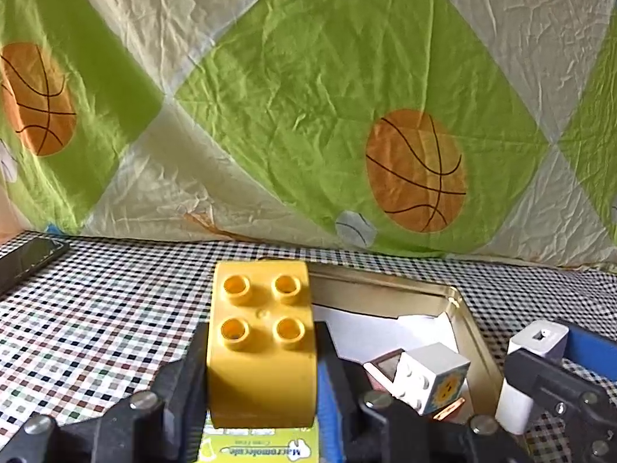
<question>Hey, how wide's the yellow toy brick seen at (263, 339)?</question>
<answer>31 mm.</answer>
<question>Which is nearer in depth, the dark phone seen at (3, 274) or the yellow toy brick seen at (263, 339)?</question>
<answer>The yellow toy brick.</answer>
